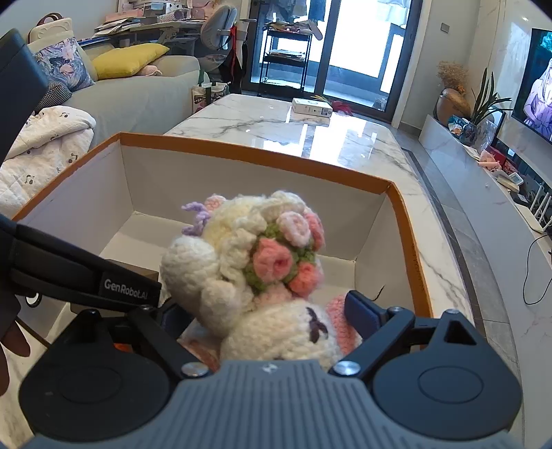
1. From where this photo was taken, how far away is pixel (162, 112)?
About 40.5 inches
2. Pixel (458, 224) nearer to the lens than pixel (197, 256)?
No
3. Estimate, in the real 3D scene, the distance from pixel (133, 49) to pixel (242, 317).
About 66.3 inches
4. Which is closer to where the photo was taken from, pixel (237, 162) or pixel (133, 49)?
Pixel (237, 162)
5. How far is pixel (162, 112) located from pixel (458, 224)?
About 63.7 inches
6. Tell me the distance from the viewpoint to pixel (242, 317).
About 3.6 inches
